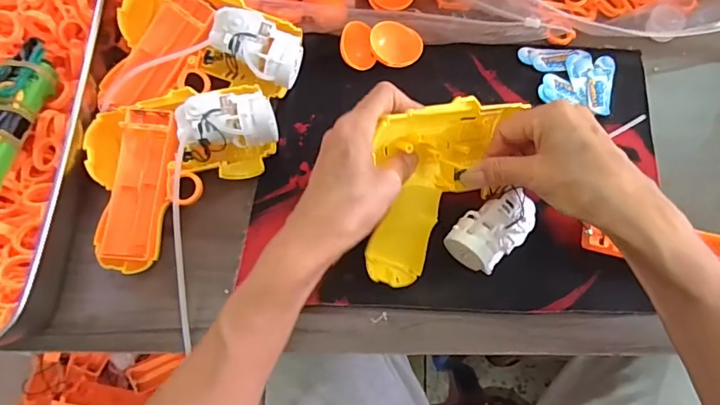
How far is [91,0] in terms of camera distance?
1.268 feet

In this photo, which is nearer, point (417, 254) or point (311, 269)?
point (311, 269)

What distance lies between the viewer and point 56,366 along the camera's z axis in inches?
23.24

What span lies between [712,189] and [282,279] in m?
0.35

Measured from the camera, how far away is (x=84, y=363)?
56.4 centimetres

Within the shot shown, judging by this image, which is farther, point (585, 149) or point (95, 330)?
point (95, 330)

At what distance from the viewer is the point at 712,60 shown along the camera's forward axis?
1.285 feet

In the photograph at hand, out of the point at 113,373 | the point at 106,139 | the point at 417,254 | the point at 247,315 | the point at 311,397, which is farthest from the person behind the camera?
the point at 113,373

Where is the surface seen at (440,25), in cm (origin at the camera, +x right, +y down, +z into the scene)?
(7.2, -15.5, 40.5)

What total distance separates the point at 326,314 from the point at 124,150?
0.631 ft

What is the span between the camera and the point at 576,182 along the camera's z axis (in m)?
0.26

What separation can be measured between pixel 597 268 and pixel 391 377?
0.23 meters

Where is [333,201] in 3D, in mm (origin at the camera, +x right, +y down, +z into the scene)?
(-14, -1, 276)

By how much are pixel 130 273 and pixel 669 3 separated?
0.49 metres

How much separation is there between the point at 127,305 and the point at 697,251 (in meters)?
0.37

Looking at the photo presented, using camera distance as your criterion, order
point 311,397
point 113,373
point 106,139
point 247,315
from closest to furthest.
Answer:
point 247,315 → point 106,139 → point 311,397 → point 113,373

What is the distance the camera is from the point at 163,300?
35.3 centimetres

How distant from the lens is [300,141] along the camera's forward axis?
0.39 metres

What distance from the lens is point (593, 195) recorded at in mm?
253

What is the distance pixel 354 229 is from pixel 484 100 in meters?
0.19

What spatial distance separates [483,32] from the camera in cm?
39.8

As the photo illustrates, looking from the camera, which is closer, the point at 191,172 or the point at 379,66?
the point at 191,172

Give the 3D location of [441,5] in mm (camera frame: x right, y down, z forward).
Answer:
(76, -181, 424)
